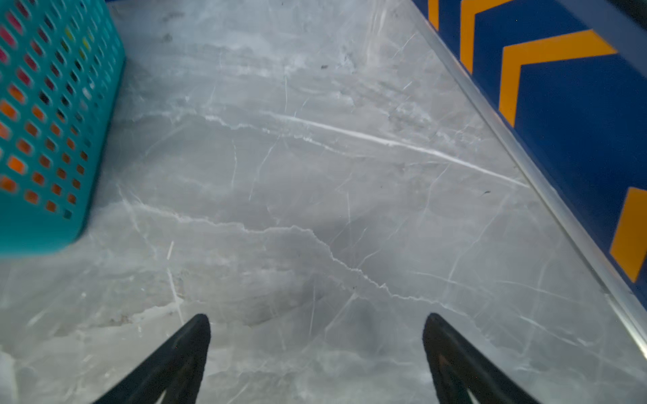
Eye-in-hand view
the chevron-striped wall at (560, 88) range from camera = 210 mm.
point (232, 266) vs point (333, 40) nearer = Point (232, 266).
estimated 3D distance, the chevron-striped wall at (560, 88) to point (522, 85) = 34 mm.
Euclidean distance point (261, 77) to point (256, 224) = 139 mm.
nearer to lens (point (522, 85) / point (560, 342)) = Point (560, 342).
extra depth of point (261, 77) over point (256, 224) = 53 mm.
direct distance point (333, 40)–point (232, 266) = 233 mm.
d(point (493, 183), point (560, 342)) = 105 mm.
